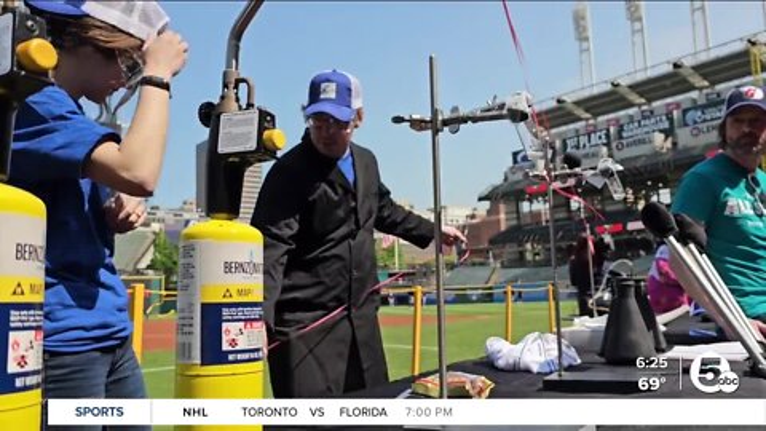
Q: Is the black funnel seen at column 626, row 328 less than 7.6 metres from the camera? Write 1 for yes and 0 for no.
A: 1
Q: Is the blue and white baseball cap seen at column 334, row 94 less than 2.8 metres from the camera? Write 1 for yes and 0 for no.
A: 0
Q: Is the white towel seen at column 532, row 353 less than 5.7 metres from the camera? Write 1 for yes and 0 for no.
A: 1
